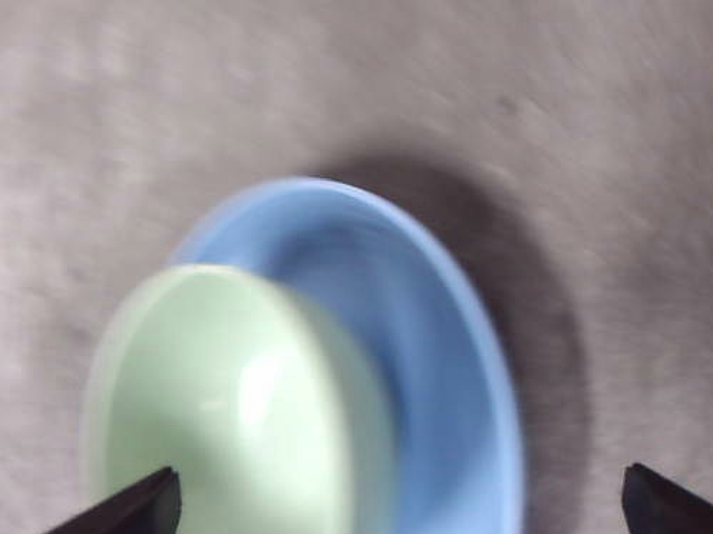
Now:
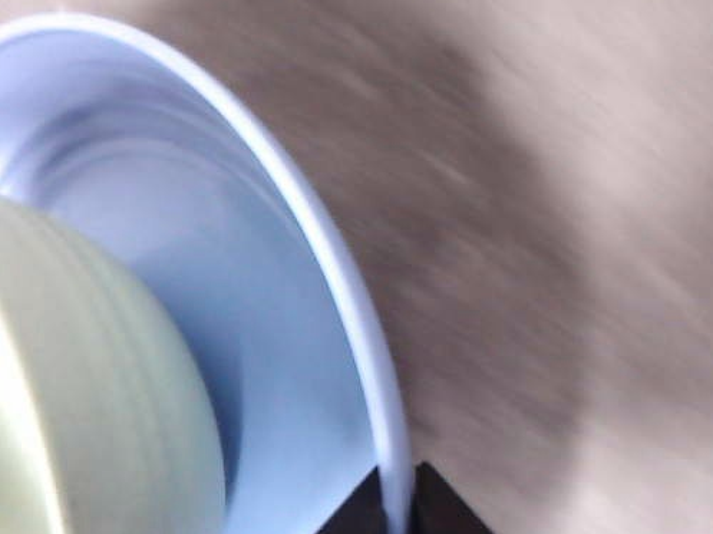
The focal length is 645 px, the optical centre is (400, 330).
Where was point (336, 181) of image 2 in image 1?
[420, 205]
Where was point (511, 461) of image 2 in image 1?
[552, 390]
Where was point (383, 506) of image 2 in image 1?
on the gripper
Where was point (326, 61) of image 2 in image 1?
[414, 124]
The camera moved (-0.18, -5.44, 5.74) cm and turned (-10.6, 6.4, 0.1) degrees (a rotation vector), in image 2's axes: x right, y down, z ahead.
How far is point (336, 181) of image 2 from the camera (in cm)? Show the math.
In image 1: (420, 205)
Lens distortion: small
Corrected for the turn = (420, 205) rotated by (10.6, -6.4, -0.1) degrees = (346, 74)
Parallax in y = 74 − 181 = -107 px
Pixels from centre = 74 − 330 = -256 px
Depth = (focal length × move down − pixels from centre × move ahead) / parallax = (645 × (-5.44) − (-256) × 5.74) / (-107) = (-3508.8 − (-1469.44)) / (-107) = -2039.36 / (-107) = 19.1 cm
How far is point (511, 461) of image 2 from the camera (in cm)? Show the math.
In image 1: (552, 390)
Lens distortion: small
Corrected for the turn = (552, 390) rotated by (10.6, -6.4, -0.1) degrees = (477, 270)
Parallax in y = 270 − 461 = -191 px
Pixels from centre = 270 − 330 = -60 px
Depth = (focal length × move down − pixels from centre × move ahead) / parallax = (645 × (-5.44) − (-60) × 5.74) / (-191) = (-3508.8 − (-344.4)) / (-191) = -3164.4 / (-191) = 16.6 cm
